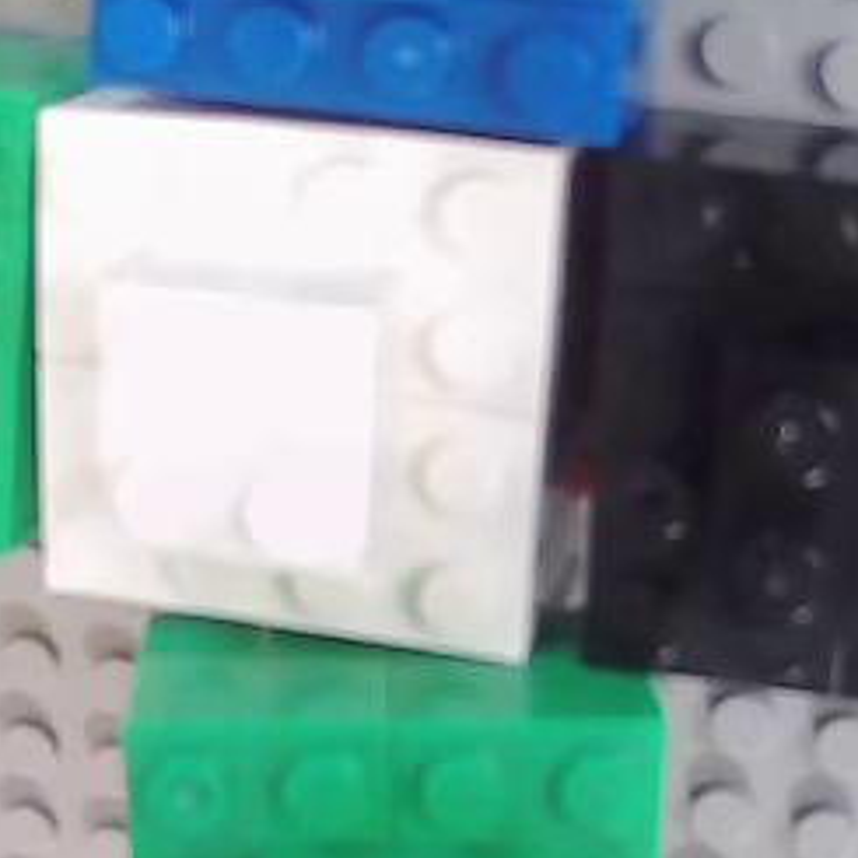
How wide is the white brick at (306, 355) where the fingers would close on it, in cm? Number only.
3.2
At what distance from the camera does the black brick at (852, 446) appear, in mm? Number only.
106
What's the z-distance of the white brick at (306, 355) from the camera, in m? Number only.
0.111
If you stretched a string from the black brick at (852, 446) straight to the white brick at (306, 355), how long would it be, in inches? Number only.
1.3
